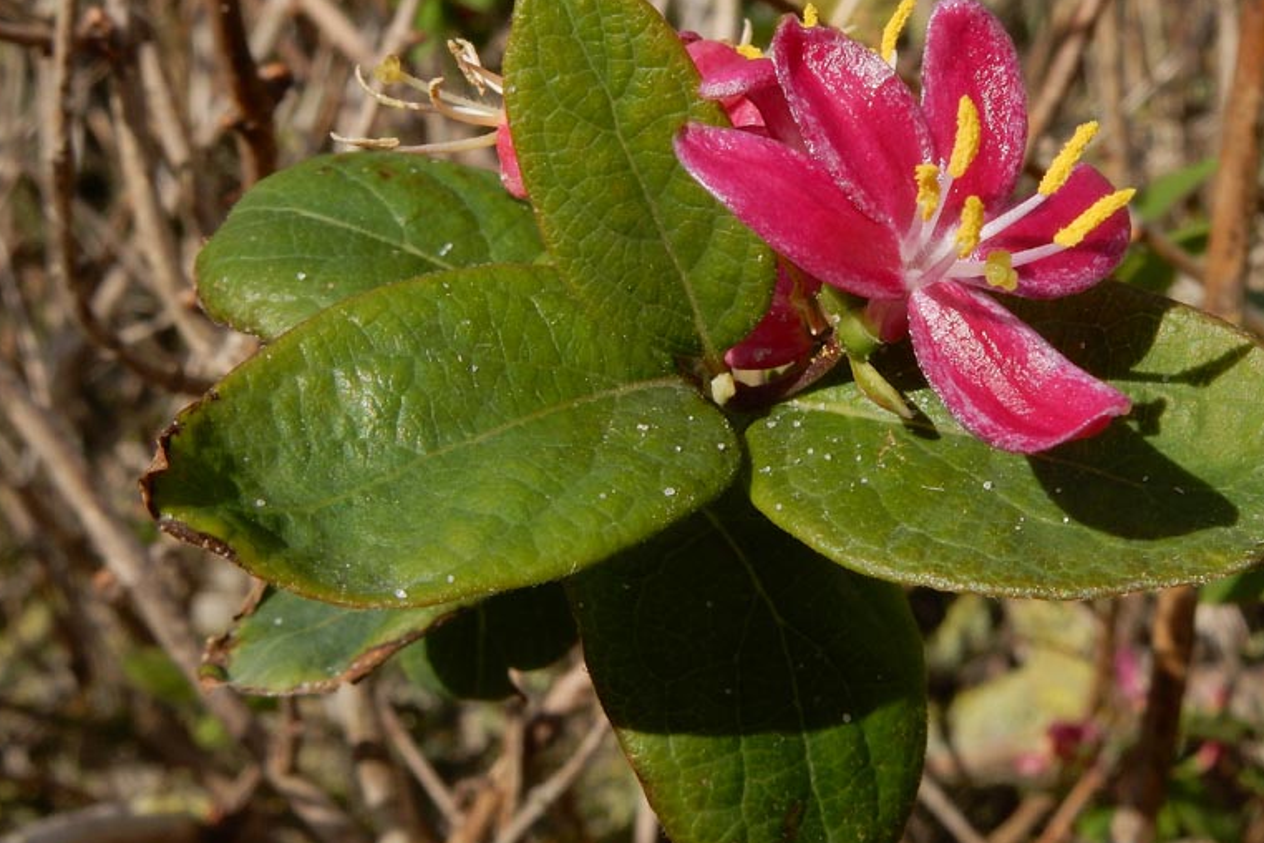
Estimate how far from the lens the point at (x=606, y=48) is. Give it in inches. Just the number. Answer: 4.6
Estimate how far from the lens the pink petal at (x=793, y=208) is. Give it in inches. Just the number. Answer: 4.6
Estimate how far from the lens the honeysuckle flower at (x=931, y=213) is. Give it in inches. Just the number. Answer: 4.8
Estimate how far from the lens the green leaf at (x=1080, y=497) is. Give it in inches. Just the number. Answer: 4.5
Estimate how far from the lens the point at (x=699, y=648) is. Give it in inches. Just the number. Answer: 4.8
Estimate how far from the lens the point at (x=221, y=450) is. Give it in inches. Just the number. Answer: 4.2
